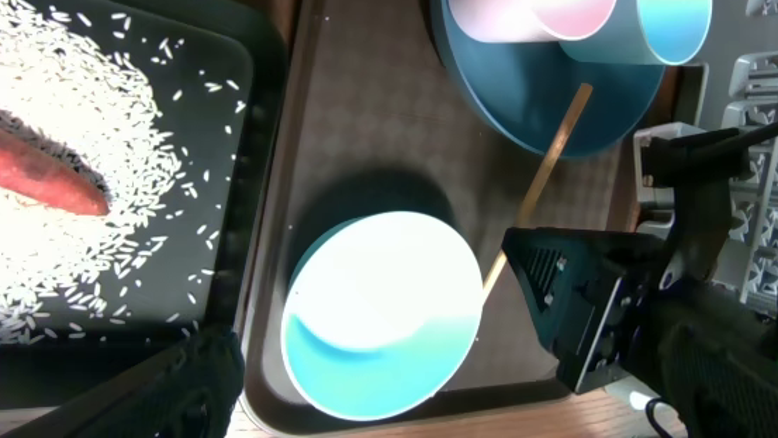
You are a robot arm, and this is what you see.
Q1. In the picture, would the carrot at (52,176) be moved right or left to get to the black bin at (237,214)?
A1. right

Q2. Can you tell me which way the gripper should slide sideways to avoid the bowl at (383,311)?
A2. right

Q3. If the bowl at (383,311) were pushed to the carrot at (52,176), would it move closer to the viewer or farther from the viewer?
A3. closer

